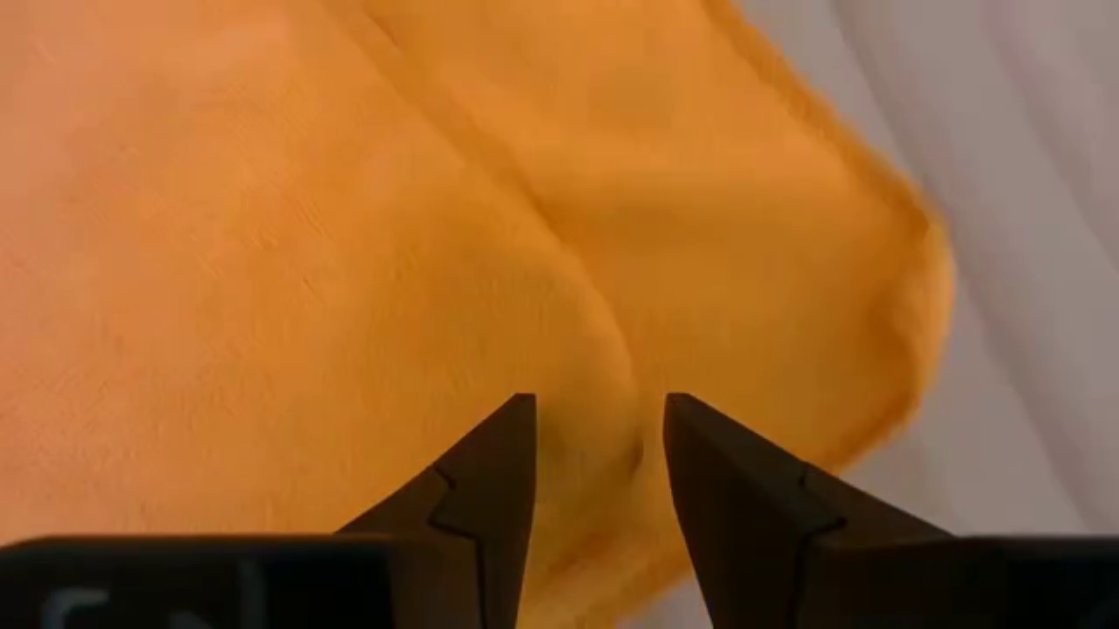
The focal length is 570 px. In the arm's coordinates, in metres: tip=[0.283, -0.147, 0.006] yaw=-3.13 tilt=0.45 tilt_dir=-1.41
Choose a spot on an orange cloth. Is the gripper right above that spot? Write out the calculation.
Orange cloth: at (604, 374)
Spot straight below the gripper: (611, 410)
Offset right in the picture ≈ -0.001 m
Offset up in the picture ≈ 0.008 m
Picture right, in the arm's axes = (cos(yaw), sin(yaw)) = (cos(-3.13), sin(-3.13)) = (-1.000, -0.012)
Picture up, in the arm's axes = (-sin(yaw), cos(yaw)) = (0.012, -1.000)
Move = offset right * picture right + offset up * picture up = -0.001 * (-1.000, -0.012) + 0.008 * (0.012, -1.000) = (0.001, -0.008) m
New position = tip + move = (0.283, -0.147) + (0.001, -0.008) = (0.284, -0.155) m
Length of the move = sqrt(0.001^2 + (-0.008)^2) = 0.008 m
Lined up (within 0.02 m)? 0.008 < 0.02, so yes
